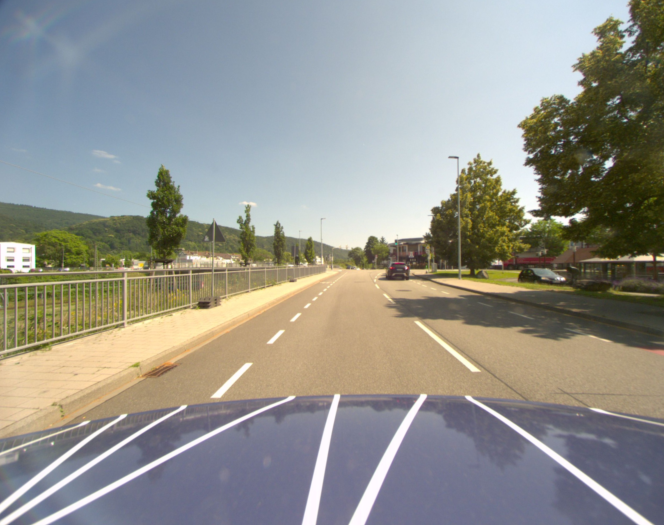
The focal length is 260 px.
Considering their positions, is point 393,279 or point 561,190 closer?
point 561,190

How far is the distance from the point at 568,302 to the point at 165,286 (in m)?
13.6

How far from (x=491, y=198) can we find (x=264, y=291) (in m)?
22.5

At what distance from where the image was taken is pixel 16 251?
80758 millimetres

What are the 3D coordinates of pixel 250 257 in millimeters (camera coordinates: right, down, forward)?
(-5259, -289, 16550)

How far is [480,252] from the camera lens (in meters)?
23.3

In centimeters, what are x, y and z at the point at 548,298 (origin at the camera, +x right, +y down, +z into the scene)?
(882, 147, 1019)

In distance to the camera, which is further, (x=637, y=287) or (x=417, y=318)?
(x=637, y=287)

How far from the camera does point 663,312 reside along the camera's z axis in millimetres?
7049

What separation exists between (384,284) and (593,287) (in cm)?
1127

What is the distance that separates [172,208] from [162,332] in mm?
5482

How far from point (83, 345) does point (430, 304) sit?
9.91 meters

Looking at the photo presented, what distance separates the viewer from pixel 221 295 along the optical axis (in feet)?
34.6

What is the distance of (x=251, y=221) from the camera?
55.4ft

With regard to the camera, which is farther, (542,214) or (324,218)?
(324,218)

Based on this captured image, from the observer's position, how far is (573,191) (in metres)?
8.76

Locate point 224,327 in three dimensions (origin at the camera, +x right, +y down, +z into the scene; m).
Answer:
(-2.76, 1.68, 6.61)

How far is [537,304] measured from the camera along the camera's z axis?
9.04m

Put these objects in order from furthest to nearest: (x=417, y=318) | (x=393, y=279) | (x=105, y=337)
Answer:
(x=393, y=279)
(x=417, y=318)
(x=105, y=337)

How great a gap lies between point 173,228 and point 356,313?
7416mm

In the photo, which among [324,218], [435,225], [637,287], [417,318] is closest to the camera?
[417,318]

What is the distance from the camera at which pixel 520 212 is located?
26356mm

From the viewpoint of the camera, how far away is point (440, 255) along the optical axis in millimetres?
30935
